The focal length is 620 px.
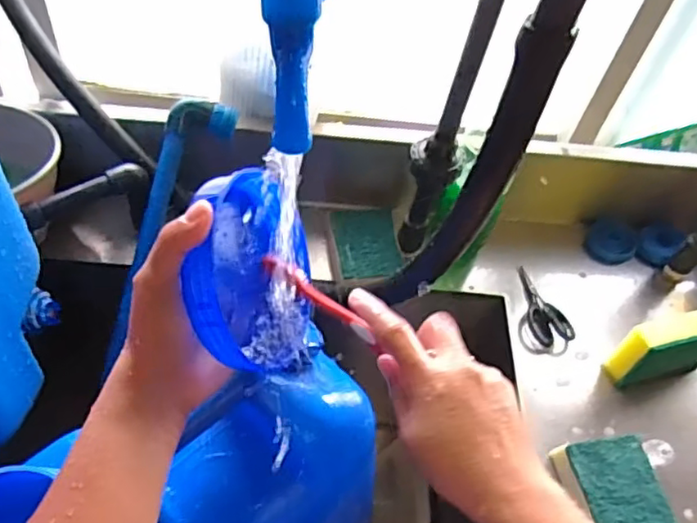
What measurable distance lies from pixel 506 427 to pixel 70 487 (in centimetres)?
24.9

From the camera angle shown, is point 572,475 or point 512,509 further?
point 572,475

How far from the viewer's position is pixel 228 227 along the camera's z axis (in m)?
0.39

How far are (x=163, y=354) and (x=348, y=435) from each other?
0.17 meters

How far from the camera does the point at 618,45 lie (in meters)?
0.72

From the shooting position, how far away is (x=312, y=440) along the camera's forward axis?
1.389ft

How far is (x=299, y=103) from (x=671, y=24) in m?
0.56

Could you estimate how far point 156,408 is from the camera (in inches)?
12.92

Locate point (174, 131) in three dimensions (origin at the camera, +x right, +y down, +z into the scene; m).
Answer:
(-0.179, -0.127, 0.636)

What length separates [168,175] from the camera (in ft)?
2.11

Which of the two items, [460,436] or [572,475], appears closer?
[460,436]

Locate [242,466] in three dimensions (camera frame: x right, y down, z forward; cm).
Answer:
(-8.0, 15.4, 43.9)

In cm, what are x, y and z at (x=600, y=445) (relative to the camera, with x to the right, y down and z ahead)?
(22.6, 17.1, 56.5)

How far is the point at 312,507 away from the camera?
0.46 m

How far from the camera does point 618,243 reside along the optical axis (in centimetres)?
76.6

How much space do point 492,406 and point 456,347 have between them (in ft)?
0.15

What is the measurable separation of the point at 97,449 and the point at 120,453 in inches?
0.48

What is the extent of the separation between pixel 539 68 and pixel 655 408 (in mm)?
465

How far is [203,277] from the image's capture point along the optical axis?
13.35 inches

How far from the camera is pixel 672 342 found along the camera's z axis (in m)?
0.61
